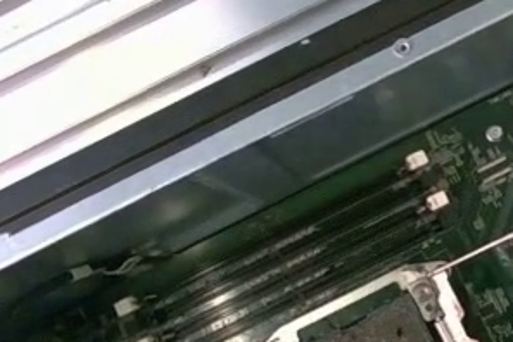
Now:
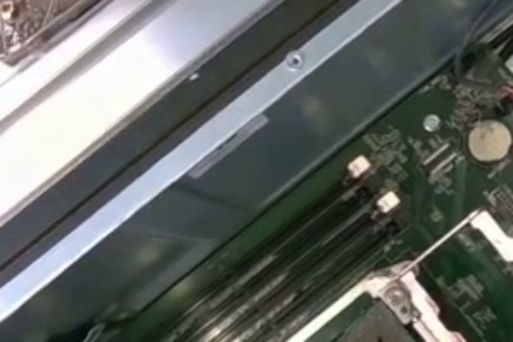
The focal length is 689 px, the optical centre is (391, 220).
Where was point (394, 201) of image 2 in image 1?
[443, 201]
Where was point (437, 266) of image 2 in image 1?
[469, 273]
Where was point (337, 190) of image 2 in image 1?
[390, 179]
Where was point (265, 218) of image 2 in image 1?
[314, 190]
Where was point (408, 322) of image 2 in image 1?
[430, 320]
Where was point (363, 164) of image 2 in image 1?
[421, 159]
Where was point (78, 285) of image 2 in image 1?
[134, 215]
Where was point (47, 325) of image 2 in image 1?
[90, 246]
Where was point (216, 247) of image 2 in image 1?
[261, 208]
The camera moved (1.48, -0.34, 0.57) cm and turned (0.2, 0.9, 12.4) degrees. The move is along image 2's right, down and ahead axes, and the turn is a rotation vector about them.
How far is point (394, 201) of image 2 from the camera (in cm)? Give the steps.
In image 1: (443, 201)
Lens distortion: small
With the camera's turn undone = (443, 201) rotated by (-0.2, -0.9, -12.4) degrees = (427, 194)
Parallax in x = 427 − 394 = 33 px
Pixels from centre = 427 − 391 = 36 px
Depth = (focal length × move right − pixels from centre × move ahead) ÷ parallax = (689 × 1.48 − 36 × 0.57) ÷ 33 = (1019.72 − 20.52) ÷ 33 = 999.2 ÷ 33 = 30.3 cm
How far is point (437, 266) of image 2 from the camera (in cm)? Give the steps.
In image 1: (469, 273)
Lens distortion: small
With the camera's turn undone = (469, 273) rotated by (-0.2, -0.9, -12.4) degrees = (468, 259)
Parallax in x = 468 − 437 = 31 px
Pixels from centre = 468 − 391 = 77 px
Depth = (focal length × move right − pixels from centre × move ahead) ÷ parallax = (689 × 1.48 − 77 × 0.57) ÷ 31 = (1019.72 − 43.89) ÷ 31 = 975.83 ÷ 31 = 31.5 cm
